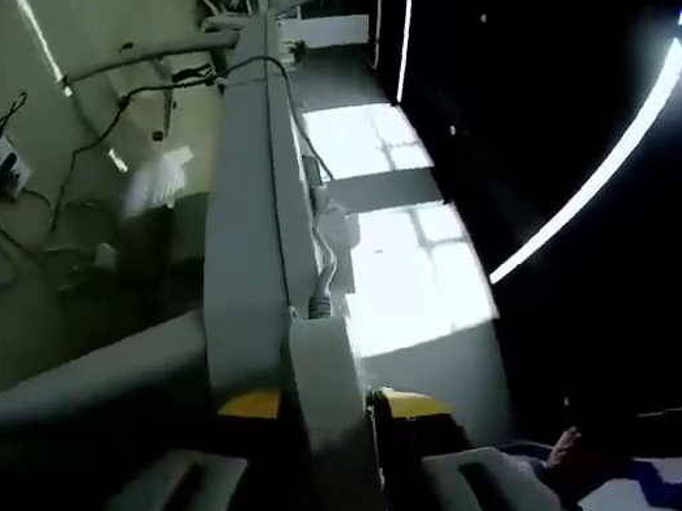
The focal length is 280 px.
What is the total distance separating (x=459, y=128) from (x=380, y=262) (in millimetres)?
1921

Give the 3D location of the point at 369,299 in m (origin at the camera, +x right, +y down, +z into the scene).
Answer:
(0.271, 0.423, 2.603)

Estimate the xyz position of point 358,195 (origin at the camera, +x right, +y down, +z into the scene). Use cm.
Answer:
(20.4, -68.6, 308.8)

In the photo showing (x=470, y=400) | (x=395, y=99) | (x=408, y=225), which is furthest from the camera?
(x=395, y=99)

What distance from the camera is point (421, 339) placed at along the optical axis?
8.044ft

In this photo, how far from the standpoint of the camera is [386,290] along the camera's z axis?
2.64 metres

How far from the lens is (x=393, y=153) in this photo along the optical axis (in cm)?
342.9

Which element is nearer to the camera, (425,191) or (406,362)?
(406,362)

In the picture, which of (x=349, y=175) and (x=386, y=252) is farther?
(x=349, y=175)

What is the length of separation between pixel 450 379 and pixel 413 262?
1247 mm

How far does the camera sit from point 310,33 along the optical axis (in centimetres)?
405.4

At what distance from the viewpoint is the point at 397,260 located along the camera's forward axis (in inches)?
109.23

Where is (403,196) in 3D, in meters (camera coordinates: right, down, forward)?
(0.725, -0.684, 3.100)

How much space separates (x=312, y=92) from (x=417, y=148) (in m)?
2.08

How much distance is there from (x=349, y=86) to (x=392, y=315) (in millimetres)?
3873

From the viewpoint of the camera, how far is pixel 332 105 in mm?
3902

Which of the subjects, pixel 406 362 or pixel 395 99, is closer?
pixel 406 362

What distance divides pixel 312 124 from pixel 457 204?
229.4 centimetres

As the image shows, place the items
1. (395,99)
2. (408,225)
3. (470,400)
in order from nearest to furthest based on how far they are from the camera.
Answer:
1. (470,400)
2. (408,225)
3. (395,99)

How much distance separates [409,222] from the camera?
2.96 meters

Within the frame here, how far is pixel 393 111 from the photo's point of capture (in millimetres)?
3864

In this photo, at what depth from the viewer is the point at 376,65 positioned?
4438mm

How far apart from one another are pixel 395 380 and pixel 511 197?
2.10 m
